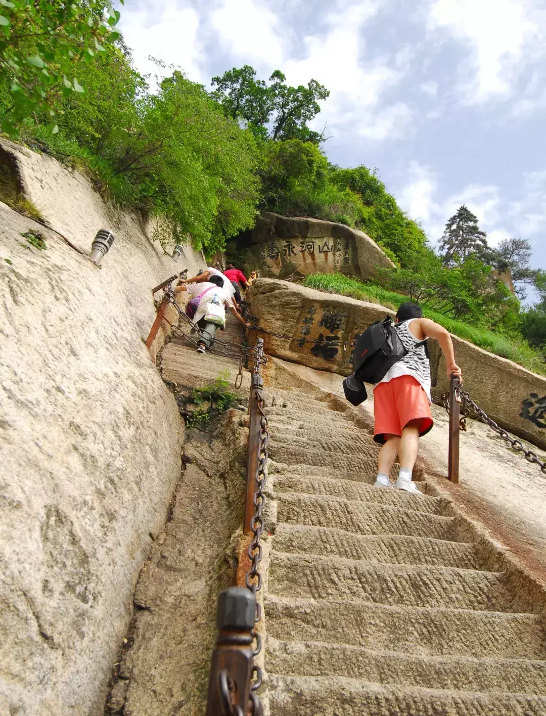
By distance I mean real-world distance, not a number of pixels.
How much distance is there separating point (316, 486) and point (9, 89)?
5138mm

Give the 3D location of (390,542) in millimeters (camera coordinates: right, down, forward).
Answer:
(722, 1134, 2832)

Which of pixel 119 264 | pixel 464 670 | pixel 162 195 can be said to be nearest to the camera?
pixel 464 670

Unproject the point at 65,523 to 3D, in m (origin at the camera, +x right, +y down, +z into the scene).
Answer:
(-0.97, 0.78, 2.17)

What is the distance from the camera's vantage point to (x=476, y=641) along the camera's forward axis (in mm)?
2223

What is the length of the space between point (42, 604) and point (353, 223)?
61.5 ft

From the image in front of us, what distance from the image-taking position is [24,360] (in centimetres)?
250

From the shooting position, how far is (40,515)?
2.02 m

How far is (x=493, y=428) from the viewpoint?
371 centimetres

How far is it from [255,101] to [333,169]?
5055 millimetres

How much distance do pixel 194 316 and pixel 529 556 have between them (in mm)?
5954

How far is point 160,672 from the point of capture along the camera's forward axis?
208 cm

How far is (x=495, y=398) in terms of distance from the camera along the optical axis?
26.7ft

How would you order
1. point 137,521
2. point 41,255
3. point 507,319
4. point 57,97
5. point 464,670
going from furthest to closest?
point 507,319, point 57,97, point 41,255, point 137,521, point 464,670

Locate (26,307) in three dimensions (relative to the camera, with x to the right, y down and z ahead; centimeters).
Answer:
(-152, -31, 283)

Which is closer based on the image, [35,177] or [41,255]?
[41,255]

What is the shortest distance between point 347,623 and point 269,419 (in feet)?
8.47

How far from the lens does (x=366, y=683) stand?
1.90 metres

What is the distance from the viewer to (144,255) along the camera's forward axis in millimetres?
7852

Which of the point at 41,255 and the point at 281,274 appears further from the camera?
the point at 281,274

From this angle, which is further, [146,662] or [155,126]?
[155,126]

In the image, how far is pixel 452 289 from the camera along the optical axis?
12.4 m

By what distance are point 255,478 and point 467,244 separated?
31.3 meters
